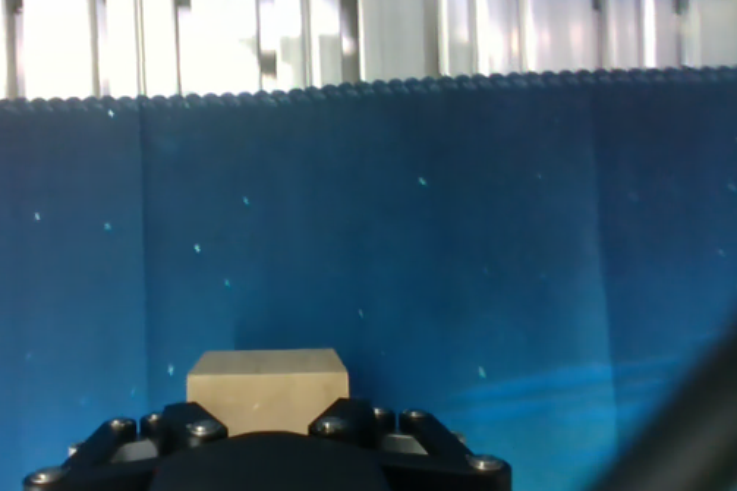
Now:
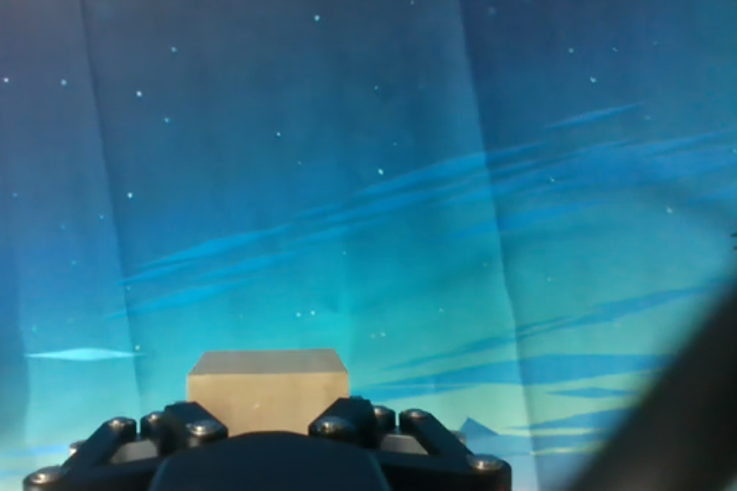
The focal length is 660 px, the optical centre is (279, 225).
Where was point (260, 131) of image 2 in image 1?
[343, 307]
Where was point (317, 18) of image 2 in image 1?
[424, 177]
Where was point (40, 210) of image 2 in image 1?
[62, 382]
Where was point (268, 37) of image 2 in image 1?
[364, 195]
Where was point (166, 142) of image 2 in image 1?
[227, 311]
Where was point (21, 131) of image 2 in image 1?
[50, 281]
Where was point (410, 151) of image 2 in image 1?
[527, 350]
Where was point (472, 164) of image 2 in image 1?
[601, 373]
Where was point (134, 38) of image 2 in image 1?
[200, 182]
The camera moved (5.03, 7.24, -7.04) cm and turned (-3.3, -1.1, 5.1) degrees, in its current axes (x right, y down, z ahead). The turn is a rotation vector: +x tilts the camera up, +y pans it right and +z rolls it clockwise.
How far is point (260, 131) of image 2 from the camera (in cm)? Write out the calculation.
Same point in image 1: (343, 307)
Lens distortion: small
Without the rotation = (343, 307) rotated by (3.3, 1.1, -5.1) degrees = (361, 262)
Disparity in y = 262 - 131 = 131 px
Pixels from centre = 262 - 225 = 37 px
Depth = (focal length * move down - pixels from centre * move ahead) / disparity = (660 * 7.24 - 37 * (-7.04)) / 131 = (4778.4 - (-260.48)) / 131 = 5038.88 / 131 = 38.5 cm
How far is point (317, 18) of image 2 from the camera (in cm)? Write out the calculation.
Same point in image 1: (424, 177)
Lens distortion: small
Without the rotation = (424, 177) rotated by (3.3, 1.1, -5.1) degrees = (432, 125)
Disparity in x = 432 - 317 = 115 px
Pixels from centre = 432 - 279 = 153 px
Depth = (focal length * move right - pixels from centre * move ahead) / disparity = (660 * 5.03 - 153 * (-7.04)) / 115 = (3319.8 - (-1077.12)) / 115 = 4396.92 / 115 = 38.2 cm
